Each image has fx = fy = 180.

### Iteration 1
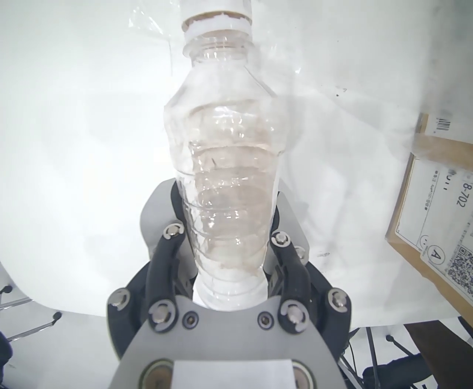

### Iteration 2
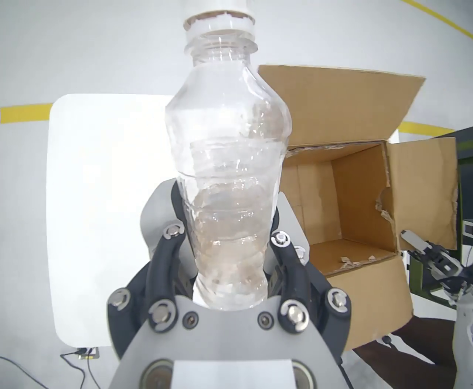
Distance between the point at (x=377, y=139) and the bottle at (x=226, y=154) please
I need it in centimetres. Approximately 41.2 centimeters.
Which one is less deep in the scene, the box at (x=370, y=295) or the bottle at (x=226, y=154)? The bottle.
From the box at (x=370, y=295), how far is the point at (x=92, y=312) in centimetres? Approximately 57.6 centimeters.
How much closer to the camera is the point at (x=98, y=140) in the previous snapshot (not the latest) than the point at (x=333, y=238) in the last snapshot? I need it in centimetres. 33.5 centimeters.
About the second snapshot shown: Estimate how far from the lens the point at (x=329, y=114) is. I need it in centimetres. Approximately 26.5 centimeters.
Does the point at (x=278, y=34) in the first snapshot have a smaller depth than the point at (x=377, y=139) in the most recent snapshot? Yes.
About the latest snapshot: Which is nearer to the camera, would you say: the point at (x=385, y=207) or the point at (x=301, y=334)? The point at (x=301, y=334).
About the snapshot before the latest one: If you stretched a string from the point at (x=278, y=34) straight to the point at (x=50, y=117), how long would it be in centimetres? Approximately 19.0 centimeters.
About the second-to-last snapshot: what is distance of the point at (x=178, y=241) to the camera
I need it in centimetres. Approximately 8.3 centimeters.
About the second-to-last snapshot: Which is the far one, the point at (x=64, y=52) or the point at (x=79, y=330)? The point at (x=79, y=330).
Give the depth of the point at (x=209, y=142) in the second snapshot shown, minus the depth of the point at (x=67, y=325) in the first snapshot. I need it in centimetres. -125.6 centimeters.
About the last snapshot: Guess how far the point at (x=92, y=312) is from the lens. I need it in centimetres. Approximately 37.8 centimeters.
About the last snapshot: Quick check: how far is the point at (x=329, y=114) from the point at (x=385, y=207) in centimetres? Approximately 24.2 centimeters.
